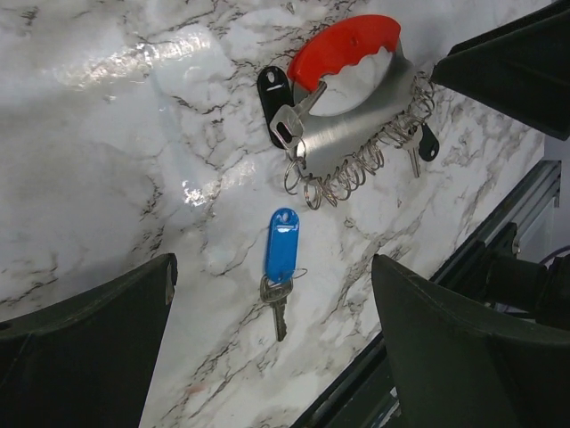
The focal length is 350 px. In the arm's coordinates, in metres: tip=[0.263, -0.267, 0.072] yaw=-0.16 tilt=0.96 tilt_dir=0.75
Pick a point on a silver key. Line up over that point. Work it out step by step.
Silver key: at (288, 116)
Where the gripper would land: (206, 238)
Error right in the picture ≈ 0.055 m
Error up in the picture ≈ 0.069 m
Picture right, in the arm's axes = (cos(yaw), sin(yaw)) = (cos(-0.16), sin(-0.16)) = (0.987, -0.159)
Picture up, in the arm's axes = (-sin(yaw), cos(yaw)) = (0.159, 0.987)
Move = error right × picture right + error up × picture up = 0.055 × (0.987, -0.159) + 0.069 × (0.159, 0.987) = (0.065, 0.059) m
New position = tip + move = (0.263, -0.267) + (0.065, 0.059) = (0.328, -0.208) m
Distance to move = √(0.065² + 0.059²) = 0.088 m
Lined up before moving (within 0.02 m)? 0.088 ≥ 0.02, so no
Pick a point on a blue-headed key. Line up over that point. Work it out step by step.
Blue-headed key: at (280, 256)
Where the gripper would land: (206, 238)
Error right in the picture ≈ 0.050 m
Error up in the picture ≈ -0.018 m
Picture right, in the arm's axes = (cos(yaw), sin(yaw)) = (cos(-0.16), sin(-0.16)) = (0.987, -0.159)
Picture up, in the arm's axes = (-sin(yaw), cos(yaw)) = (0.159, 0.987)
Move = error right × picture right + error up × picture up = 0.050 × (0.987, -0.159) + (-0.018) × (0.159, 0.987) = (0.046, -0.026) m
New position = tip + move = (0.263, -0.267) + (0.046, -0.026) = (0.309, -0.293) m
Distance to move = √(0.046² + (-0.026)²) = 0.053 m
Lined up before moving (within 0.02 m)? 0.053 ≥ 0.02, so no
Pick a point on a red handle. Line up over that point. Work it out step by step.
Red handle: at (354, 37)
Where the gripper would land: (206, 238)
Error right in the picture ≈ 0.110 m
Error up in the picture ≈ 0.124 m
Picture right, in the arm's axes = (cos(yaw), sin(yaw)) = (cos(-0.16), sin(-0.16)) = (0.987, -0.159)
Picture up, in the arm's axes = (-sin(yaw), cos(yaw)) = (0.159, 0.987)
Move = error right × picture right + error up × picture up = 0.110 × (0.987, -0.159) + 0.124 × (0.159, 0.987) = (0.128, 0.105) m
New position = tip + move = (0.263, -0.267) + (0.128, 0.105) = (0.391, -0.162) m
Distance to move = √(0.128² + 0.105²) = 0.166 m
Lined up before moving (within 0.02 m)? 0.166 ≥ 0.02, so no
